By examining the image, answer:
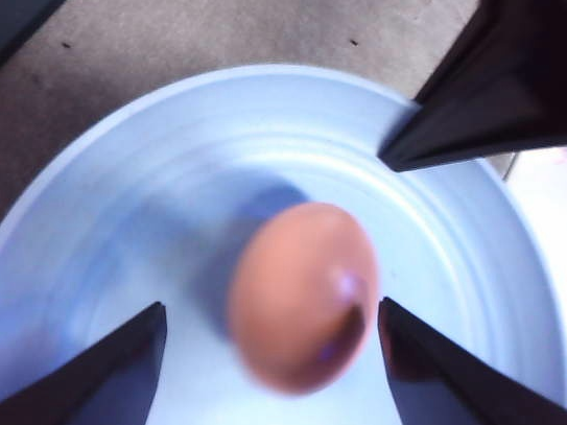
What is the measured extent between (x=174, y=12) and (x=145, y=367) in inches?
8.77

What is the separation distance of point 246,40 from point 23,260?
20.6 cm

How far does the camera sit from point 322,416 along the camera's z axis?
0.16 metres

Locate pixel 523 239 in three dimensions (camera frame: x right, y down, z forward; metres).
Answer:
(0.077, 0.009, 0.155)

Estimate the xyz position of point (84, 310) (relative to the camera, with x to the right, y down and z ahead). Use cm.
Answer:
(-5.6, 2.8, 13.5)

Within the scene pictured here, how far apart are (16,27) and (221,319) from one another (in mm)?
195

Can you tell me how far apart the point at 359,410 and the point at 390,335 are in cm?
6.5

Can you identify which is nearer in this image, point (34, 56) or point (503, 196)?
point (503, 196)

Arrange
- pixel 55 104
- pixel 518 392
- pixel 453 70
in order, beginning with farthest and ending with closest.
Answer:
1. pixel 55 104
2. pixel 453 70
3. pixel 518 392

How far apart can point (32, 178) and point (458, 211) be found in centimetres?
20.1

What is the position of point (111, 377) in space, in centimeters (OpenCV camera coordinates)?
(-3.2, 3.1, 8.9)

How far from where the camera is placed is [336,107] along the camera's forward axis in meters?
0.14

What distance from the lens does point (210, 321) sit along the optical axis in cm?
15.7

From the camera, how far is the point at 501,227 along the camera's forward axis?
15.8cm

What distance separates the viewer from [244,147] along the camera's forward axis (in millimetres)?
153

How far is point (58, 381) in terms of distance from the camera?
0.09m

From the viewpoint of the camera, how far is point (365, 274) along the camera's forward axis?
0.453ft

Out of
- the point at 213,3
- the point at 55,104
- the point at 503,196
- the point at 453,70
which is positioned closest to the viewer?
the point at 453,70

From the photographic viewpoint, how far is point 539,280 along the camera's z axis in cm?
15.5

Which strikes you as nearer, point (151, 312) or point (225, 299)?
point (151, 312)

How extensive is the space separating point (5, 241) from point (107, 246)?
0.127 feet

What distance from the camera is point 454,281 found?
6.77 inches
